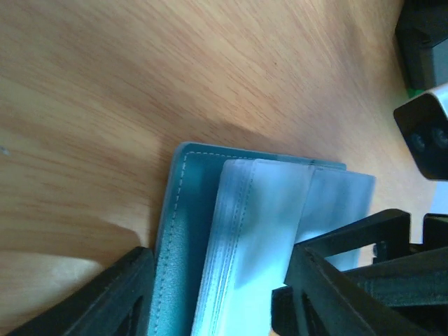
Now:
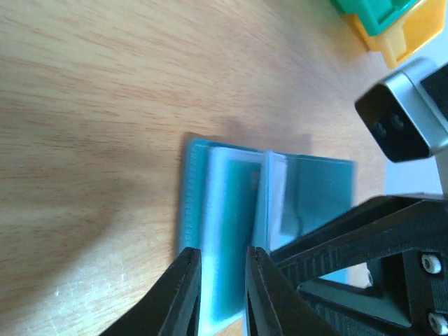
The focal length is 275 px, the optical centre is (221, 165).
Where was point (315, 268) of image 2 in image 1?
moved
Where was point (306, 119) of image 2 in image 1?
[384, 200]
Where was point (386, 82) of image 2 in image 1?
moved
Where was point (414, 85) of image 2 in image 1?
out of view
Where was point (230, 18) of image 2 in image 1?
[374, 135]
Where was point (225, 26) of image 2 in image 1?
[370, 139]
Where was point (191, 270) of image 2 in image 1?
on the gripper
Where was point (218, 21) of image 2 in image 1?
[369, 136]
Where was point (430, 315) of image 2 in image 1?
out of view
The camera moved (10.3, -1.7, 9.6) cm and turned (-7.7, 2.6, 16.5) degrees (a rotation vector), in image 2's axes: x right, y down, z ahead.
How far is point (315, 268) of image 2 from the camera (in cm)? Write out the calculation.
Match in image 1: it moved, so can't triangulate
Depth ≈ 11.4 cm
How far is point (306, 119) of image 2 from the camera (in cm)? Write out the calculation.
Match in image 1: (384, 200)
Lens distortion: small
With the camera's turn undone = (384, 200) rotated by (7.7, -2.6, -16.5) degrees = (366, 118)
Disparity in x = 366 - 306 = 60 px
Pixels from centre = 366 - 221 = 145 px
Depth = (focal length × move right - pixels from centre × move ahead) / disparity = (275 × 10.3 - 145 × 9.6) / 60 = (2832.5 - 1392) / 60 = 1440.5 / 60 = 24.0 cm
